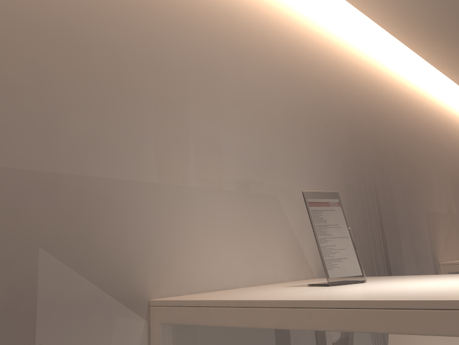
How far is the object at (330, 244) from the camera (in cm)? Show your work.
Endpoints: (331, 191), (337, 285)
Real span ~ 33.4 cm
Apparent span = sqrt((337 - 331)**2 + (285 - 191)**2) = 94 px
Focal length ~ 490 px
Distance = focal length * real span / apparent span = 490 * 33.4 / 94 = 174.1 cm
